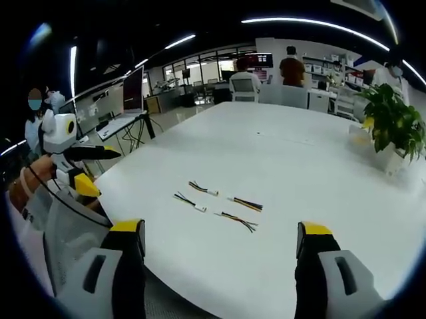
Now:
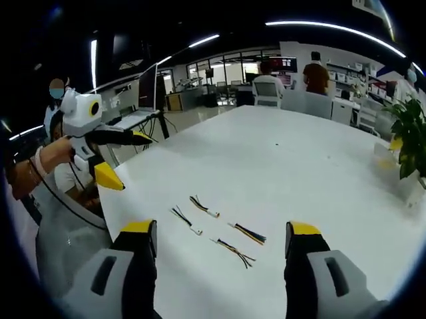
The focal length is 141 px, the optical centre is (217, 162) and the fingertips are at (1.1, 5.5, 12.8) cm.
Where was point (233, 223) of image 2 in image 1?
[232, 197]
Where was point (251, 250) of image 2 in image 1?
[251, 217]
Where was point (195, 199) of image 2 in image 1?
[194, 184]
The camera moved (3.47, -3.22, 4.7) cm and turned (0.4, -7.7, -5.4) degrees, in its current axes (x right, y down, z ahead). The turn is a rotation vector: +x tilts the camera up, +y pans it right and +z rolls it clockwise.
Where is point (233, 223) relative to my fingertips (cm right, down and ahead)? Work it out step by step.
Same point in image 1: (232, 197)
Lens distortion: too large to triangulate
Depth ≈ 25.9 cm
Right of the camera ≈ 3.1 cm
Down from the camera ≈ 12.1 cm
Offset = (right, down, depth) - fingertips = (3.1, 12.1, 25.9) - (1.1, 5.5, 12.8) = (2.0, 6.6, 13.1) cm
Would the fingertips close on that exact spot? no
